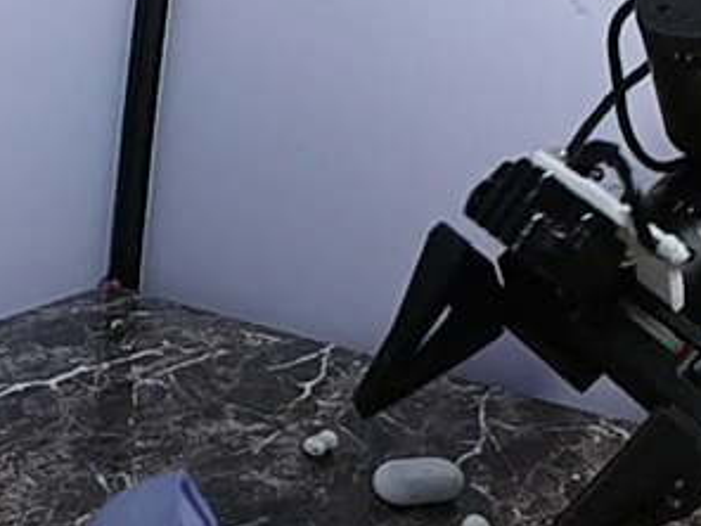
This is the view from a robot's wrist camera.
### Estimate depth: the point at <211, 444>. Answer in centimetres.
The depth is 59.0 centimetres.

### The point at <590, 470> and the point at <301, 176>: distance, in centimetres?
47.3 centimetres or so.

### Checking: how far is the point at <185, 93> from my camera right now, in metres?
It's about 0.974 metres away.

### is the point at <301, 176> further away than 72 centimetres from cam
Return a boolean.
True

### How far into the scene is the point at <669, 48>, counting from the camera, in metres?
The point at <669, 48> sits about 0.261 metres away.

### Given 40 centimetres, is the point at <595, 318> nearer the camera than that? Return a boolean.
True

